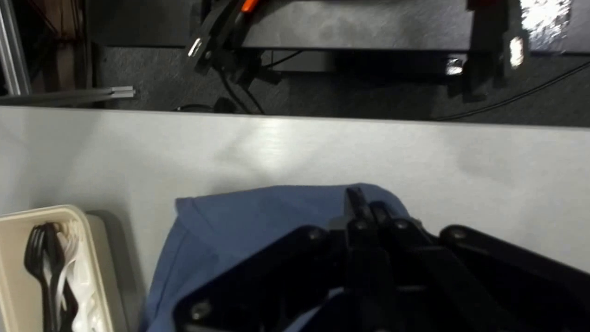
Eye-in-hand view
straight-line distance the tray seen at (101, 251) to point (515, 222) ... 43 cm
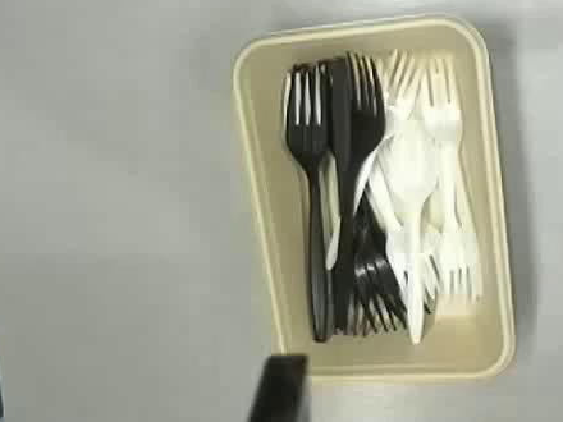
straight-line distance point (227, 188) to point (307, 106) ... 9 cm
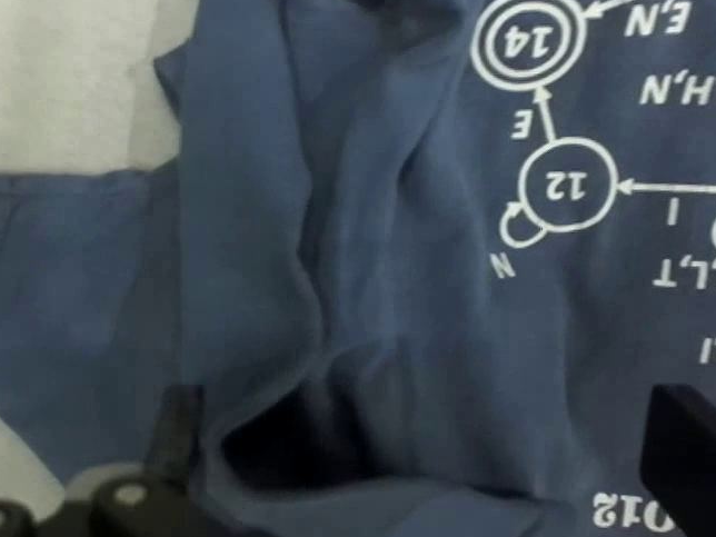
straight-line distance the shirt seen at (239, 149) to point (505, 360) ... 10 cm
